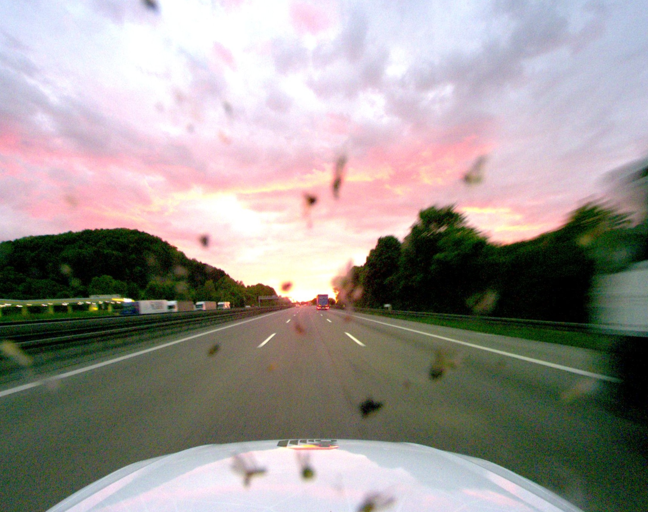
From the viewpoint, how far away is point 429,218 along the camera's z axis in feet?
137

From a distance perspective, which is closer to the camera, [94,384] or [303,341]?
[94,384]

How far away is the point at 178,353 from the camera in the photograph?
11168 mm

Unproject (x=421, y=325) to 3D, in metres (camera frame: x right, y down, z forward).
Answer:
(6.68, 4.74, 25.16)

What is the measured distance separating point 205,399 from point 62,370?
5263mm

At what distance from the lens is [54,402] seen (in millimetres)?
5459

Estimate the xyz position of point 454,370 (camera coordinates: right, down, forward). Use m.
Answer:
(2.98, 2.60, 8.32)

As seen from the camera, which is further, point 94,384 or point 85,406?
point 94,384

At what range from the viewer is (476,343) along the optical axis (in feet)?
45.4

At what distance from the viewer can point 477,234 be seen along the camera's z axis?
35.7m

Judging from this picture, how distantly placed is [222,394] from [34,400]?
9.96ft

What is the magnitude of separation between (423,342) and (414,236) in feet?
101

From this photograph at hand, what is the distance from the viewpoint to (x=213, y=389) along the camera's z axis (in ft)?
21.0

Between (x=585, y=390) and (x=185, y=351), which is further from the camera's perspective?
(x=185, y=351)

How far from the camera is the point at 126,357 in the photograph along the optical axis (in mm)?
10401

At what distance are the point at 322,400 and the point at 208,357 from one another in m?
5.96

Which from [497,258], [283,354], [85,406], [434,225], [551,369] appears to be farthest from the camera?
[434,225]

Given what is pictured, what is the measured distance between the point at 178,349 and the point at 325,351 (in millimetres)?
5259

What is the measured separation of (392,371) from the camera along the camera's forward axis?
8.18 m

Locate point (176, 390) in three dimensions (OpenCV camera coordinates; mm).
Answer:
(-2707, 2420, 6310)

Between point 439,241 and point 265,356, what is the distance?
97.7 ft

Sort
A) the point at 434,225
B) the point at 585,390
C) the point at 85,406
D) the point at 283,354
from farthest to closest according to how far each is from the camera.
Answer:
the point at 434,225 > the point at 283,354 > the point at 585,390 > the point at 85,406

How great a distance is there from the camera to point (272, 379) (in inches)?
289
